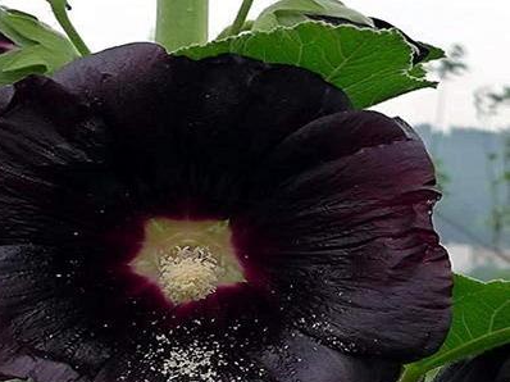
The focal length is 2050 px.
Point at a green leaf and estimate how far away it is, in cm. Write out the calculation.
Pixel: (332, 58)
Endpoints: (178, 50), (435, 83)
Size in the image = sqrt((435 - 178)^2 + (83 - 50)^2) = 259 px
Physical size: about 5.0 cm
Depth = focal length * physical size / size in the image = 2050 * 5.0 / 259 = 39.6 cm
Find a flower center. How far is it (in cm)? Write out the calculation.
Pixel: (187, 258)
Endpoints: (139, 253), (240, 264)
Size in the image = sqrt((240 - 139)^2 + (264 - 253)^2) = 102 px
Physical size: about 2.1 cm
Depth = focal length * physical size / size in the image = 2050 * 2.1 / 102 = 42.2 cm
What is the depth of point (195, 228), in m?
0.413
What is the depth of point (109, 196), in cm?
39.7
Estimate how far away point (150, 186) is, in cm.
39.8
